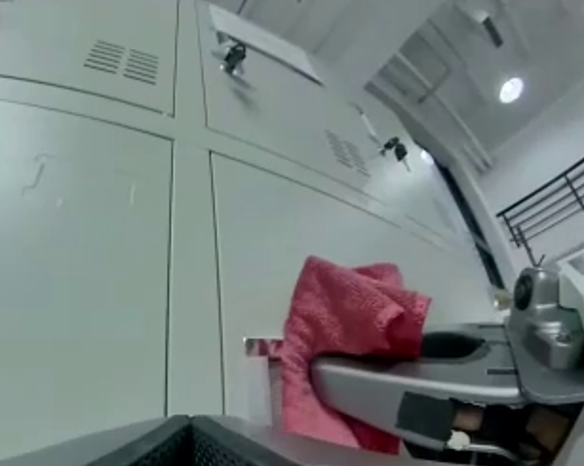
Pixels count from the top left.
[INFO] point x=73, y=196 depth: 13 cm
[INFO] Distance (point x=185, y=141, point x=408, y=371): 21 cm
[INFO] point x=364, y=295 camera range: 16 cm
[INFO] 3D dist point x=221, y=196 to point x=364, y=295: 11 cm
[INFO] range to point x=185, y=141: 21 cm
